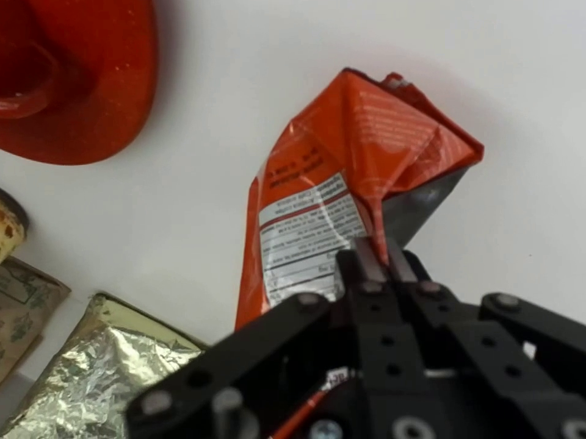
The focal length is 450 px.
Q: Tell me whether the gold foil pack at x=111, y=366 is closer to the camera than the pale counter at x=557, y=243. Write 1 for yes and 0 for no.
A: 0
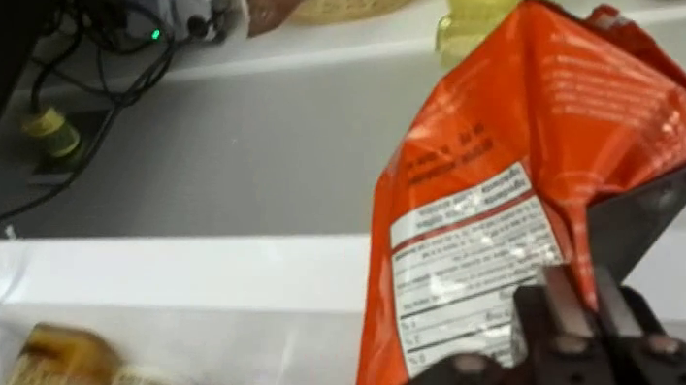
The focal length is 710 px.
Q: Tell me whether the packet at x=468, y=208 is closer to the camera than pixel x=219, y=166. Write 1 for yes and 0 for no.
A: 1
